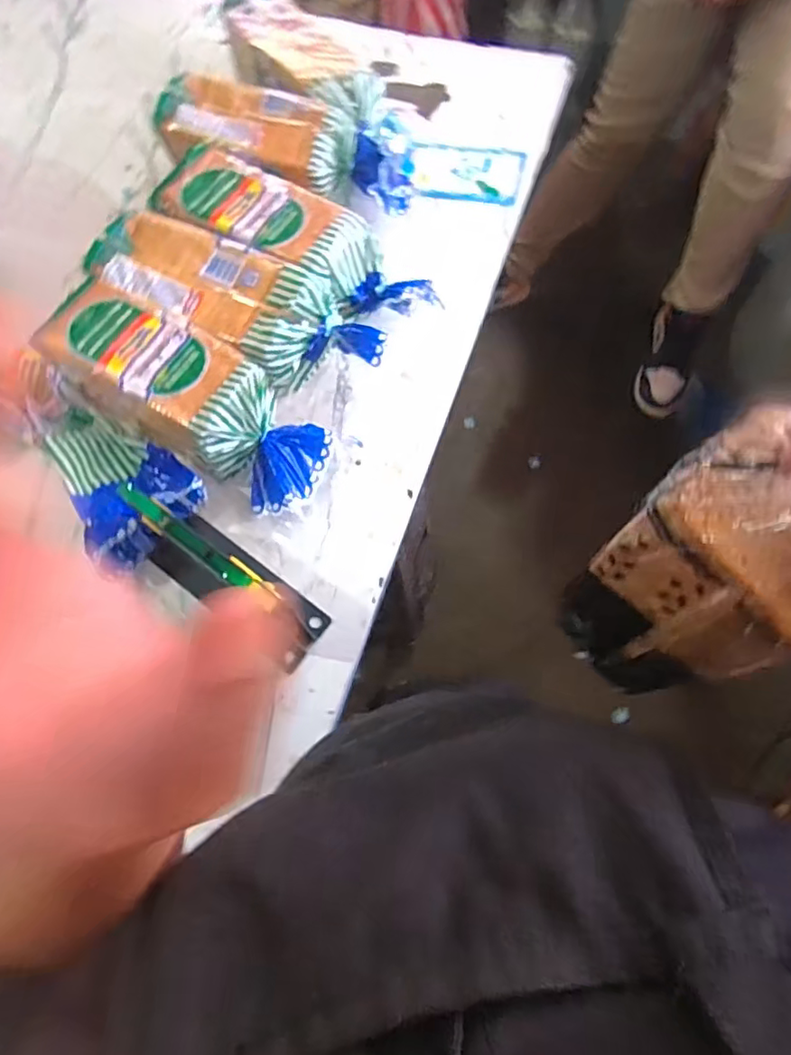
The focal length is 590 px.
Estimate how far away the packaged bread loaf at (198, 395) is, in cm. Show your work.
Edge pixels: (58, 308), (318, 479)
Actual size ~ 35.4 cm
Apparent size = sqrt((318 - 58)**2 + (479 - 308)**2) = 311 px
Distance from the camera = focal length * actual size / apparent size = 590 * 35.4 / 311 = 67.2 cm
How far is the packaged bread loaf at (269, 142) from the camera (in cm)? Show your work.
Edge pixels: (158, 98), (413, 162)
Actual size ~ 36.8 cm
Apparent size = sqrt((413 - 158)**2 + (162 - 98)**2) = 263 px
Distance from the camera = focal length * actual size / apparent size = 590 * 36.8 / 263 = 82.6 cm
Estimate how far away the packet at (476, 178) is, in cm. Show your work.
Edge pixels: (412, 166), (522, 179)
Actual size ~ 16.5 cm
Apparent size = sqrt((522 - 412)**2 + (179 - 166)**2) = 111 px
Distance from the camera = focal length * actual size / apparent size = 590 * 16.5 / 111 = 87.7 cm
